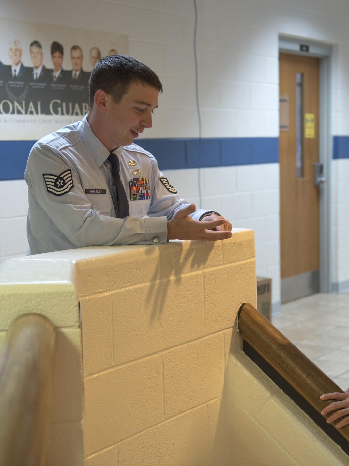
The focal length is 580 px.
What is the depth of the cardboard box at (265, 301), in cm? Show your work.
Edges: (270, 277), (270, 322)
Actual span: about 30.4 cm
Span in the image = 322 - 277 = 45 px
Depth = focal length * actual span / span in the image = 580 * 30.4 / 45 = 391.8 cm
